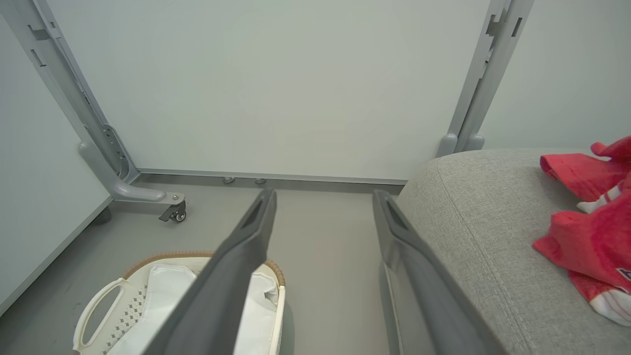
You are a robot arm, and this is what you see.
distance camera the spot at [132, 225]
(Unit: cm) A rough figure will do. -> Close to 69 cm.
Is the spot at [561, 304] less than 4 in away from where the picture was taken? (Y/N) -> N
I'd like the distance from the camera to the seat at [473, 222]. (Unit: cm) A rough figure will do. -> Roughly 27 cm from the viewpoint.
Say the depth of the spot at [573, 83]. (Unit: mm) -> 507 mm from the camera.
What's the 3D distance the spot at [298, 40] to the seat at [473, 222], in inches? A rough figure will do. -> That's roughly 19 in.
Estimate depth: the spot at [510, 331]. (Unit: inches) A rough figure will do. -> That's 7 in.
